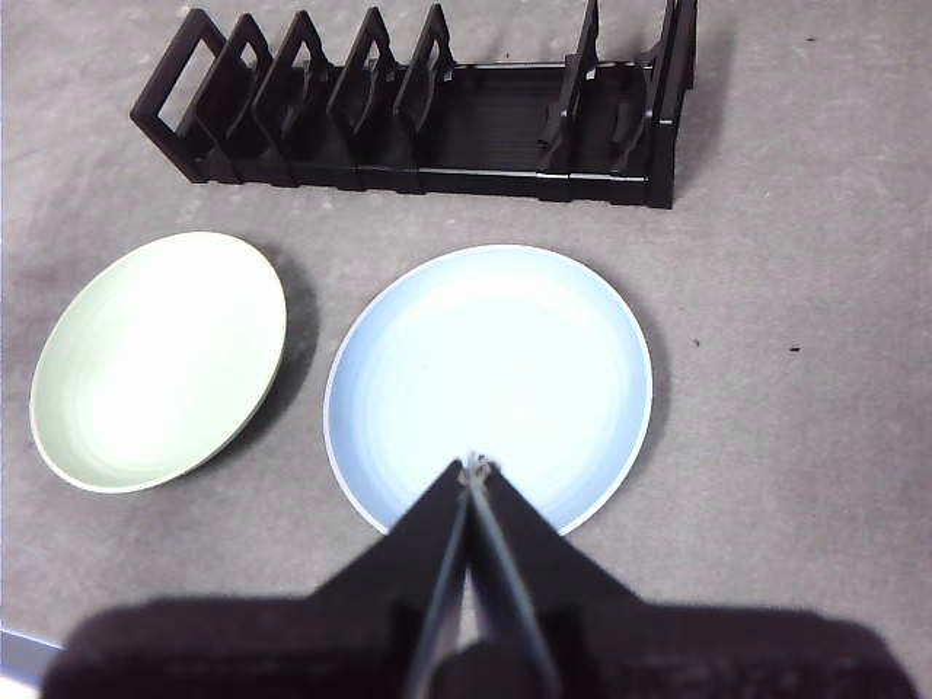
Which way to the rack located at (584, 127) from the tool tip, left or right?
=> right
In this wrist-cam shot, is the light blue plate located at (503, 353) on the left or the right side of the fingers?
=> right
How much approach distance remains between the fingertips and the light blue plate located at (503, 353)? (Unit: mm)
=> 289 mm
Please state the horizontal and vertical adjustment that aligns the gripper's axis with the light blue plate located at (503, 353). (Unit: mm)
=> right by 16 mm / down by 84 mm
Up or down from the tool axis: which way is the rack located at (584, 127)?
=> up
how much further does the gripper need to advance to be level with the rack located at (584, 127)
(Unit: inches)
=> 15.7 in
